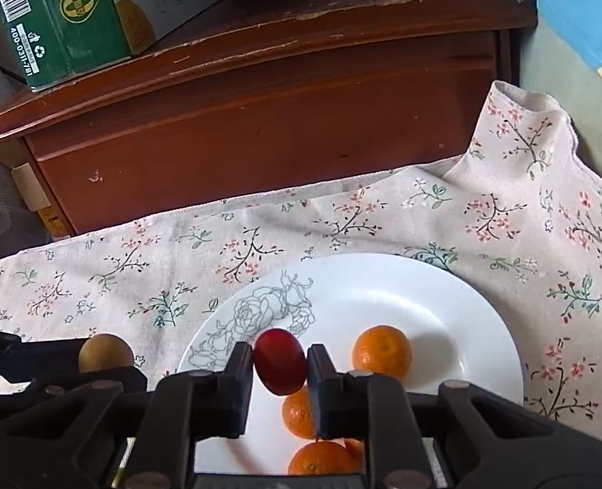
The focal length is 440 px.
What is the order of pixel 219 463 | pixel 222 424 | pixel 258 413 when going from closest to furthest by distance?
1. pixel 222 424
2. pixel 219 463
3. pixel 258 413

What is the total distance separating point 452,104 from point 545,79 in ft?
0.278

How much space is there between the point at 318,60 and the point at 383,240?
14.8 cm

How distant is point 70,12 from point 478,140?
1.121ft

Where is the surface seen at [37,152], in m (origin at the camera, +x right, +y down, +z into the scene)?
(-0.254, -0.091, 0.366)

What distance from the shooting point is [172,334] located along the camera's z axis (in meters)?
0.312

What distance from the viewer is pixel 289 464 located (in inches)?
7.84

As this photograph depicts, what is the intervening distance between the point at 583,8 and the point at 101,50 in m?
0.342

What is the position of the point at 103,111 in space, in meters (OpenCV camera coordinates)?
(-0.168, -0.115, 0.340)

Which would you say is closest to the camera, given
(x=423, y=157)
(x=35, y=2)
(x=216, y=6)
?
(x=35, y=2)

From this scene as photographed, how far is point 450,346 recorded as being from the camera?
0.827 ft

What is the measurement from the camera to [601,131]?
0.223 metres

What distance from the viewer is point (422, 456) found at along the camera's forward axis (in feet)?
0.210

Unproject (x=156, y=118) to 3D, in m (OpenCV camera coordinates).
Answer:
(-0.121, -0.107, 0.348)

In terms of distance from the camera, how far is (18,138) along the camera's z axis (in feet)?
1.182

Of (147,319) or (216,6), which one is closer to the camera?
(147,319)

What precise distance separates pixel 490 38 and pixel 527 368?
0.815 ft

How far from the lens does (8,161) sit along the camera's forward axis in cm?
53.2

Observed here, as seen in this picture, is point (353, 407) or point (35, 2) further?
point (35, 2)

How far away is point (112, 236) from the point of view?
1.349ft

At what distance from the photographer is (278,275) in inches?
12.48

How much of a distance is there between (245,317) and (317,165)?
0.159 m

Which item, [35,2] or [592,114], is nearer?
[592,114]
